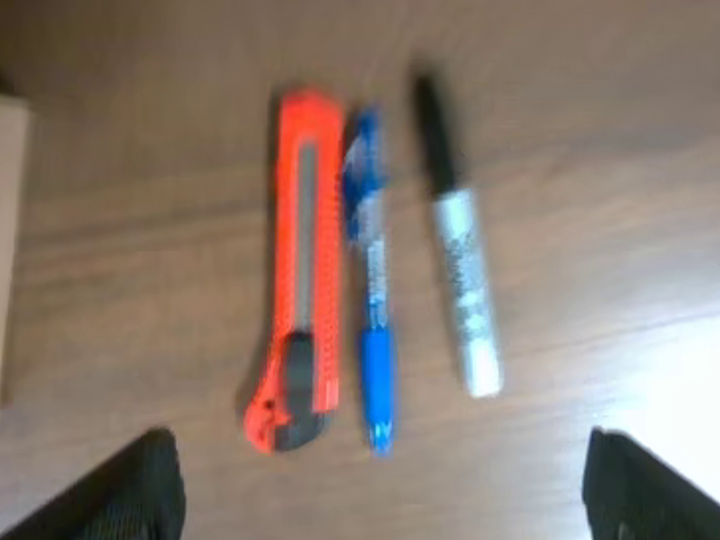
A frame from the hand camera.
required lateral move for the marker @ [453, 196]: right
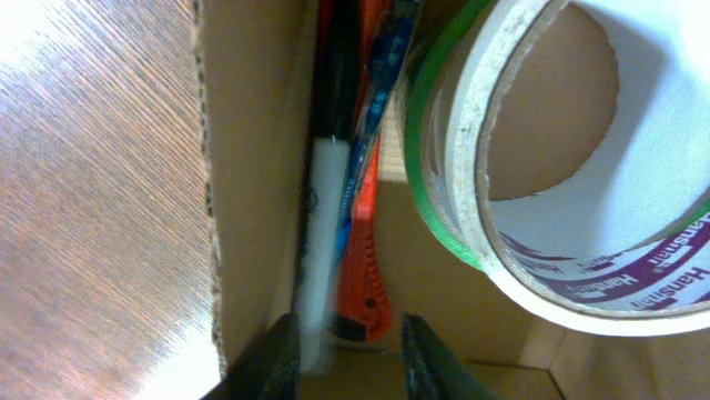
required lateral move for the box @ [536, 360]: right
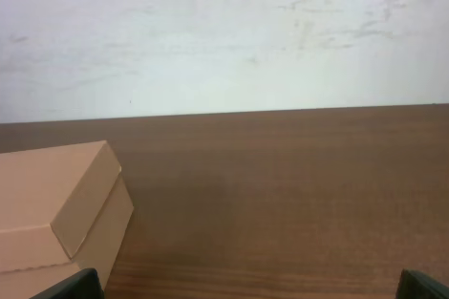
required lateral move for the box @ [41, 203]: left
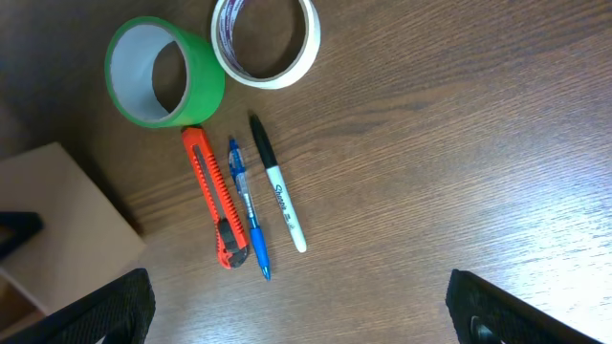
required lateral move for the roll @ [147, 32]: left
